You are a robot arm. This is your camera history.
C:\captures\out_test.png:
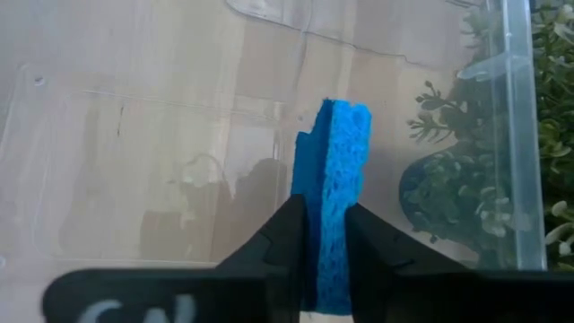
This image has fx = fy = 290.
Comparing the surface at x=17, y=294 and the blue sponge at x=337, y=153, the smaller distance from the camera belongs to the blue sponge at x=337, y=153.
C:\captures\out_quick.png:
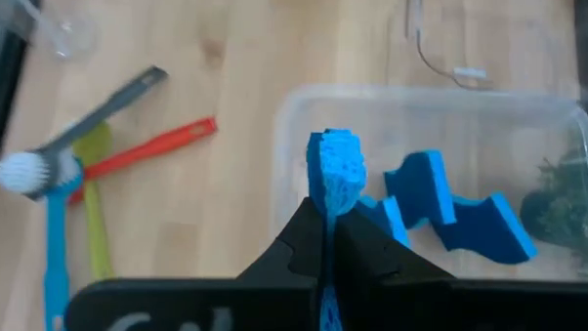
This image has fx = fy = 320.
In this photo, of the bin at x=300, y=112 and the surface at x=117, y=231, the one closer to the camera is the bin at x=300, y=112.
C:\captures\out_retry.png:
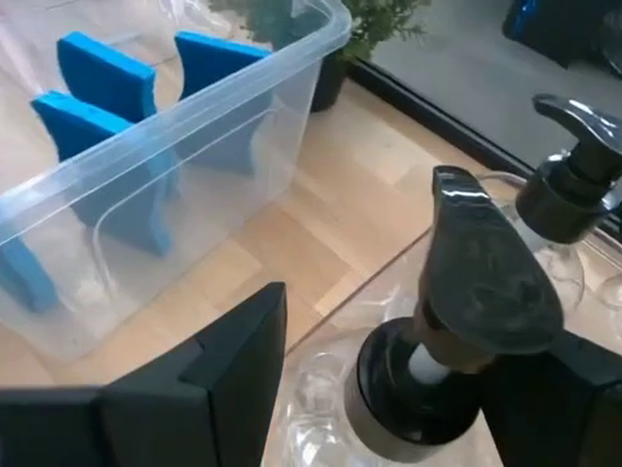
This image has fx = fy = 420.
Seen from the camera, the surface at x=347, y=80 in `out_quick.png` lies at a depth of 16.0 inches.
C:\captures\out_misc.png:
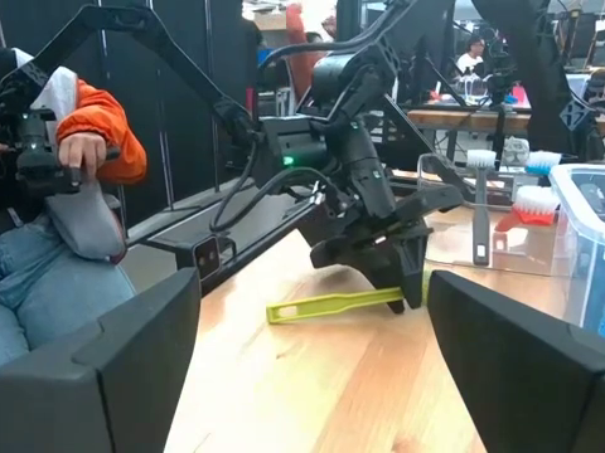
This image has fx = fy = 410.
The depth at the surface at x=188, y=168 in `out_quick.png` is 14.5 inches.
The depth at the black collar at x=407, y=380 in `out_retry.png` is 3.6 inches.
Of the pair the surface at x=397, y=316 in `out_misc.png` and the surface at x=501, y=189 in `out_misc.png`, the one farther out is the surface at x=501, y=189 in `out_misc.png`.
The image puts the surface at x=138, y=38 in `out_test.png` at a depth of 8.2 inches.
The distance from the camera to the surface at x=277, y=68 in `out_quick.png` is 15.8 inches.
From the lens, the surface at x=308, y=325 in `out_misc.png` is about 16.0 inches away.
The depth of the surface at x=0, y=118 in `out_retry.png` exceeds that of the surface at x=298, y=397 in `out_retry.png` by 4.1 inches.
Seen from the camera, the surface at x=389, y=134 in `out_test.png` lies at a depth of 9.8 inches.
